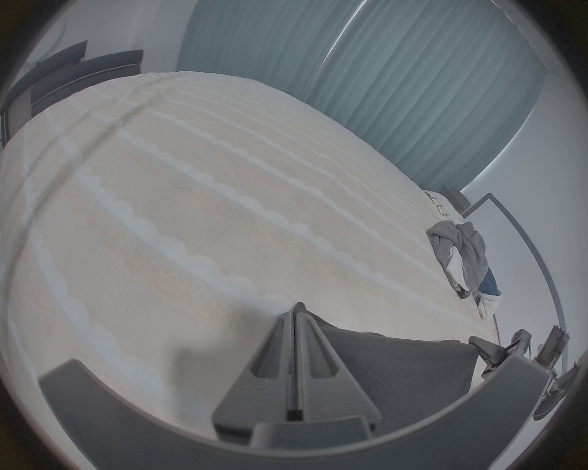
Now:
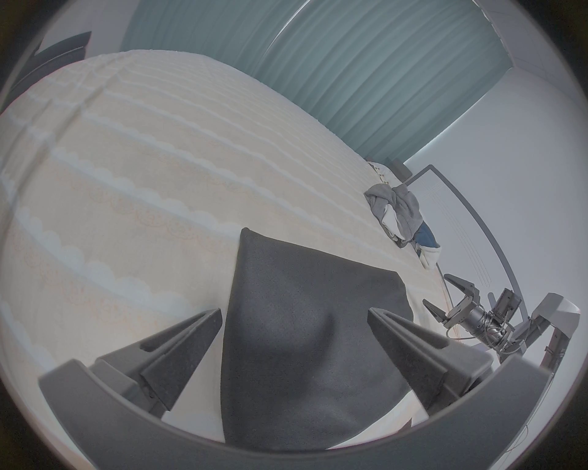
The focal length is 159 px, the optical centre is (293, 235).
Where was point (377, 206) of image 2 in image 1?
[441, 249]
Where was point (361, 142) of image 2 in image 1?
[415, 169]
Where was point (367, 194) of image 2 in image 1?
[429, 233]
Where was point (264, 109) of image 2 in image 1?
[318, 136]
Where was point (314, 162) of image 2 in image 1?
[376, 197]
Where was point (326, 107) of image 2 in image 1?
[377, 133]
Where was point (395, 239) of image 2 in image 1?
[458, 289]
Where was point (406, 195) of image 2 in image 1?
[472, 236]
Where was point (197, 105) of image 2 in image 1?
[246, 129]
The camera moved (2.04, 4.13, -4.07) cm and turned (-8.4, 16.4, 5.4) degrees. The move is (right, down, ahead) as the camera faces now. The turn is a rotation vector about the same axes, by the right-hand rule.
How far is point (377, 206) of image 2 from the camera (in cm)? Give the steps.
Match in image 1: (441, 249)
Lens distortion: too large to triangulate
Depth by eye: about 46.6 cm
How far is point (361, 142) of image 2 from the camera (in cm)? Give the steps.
Match in image 1: (415, 169)
Lens distortion: too large to triangulate
Depth by eye: about 136.5 cm
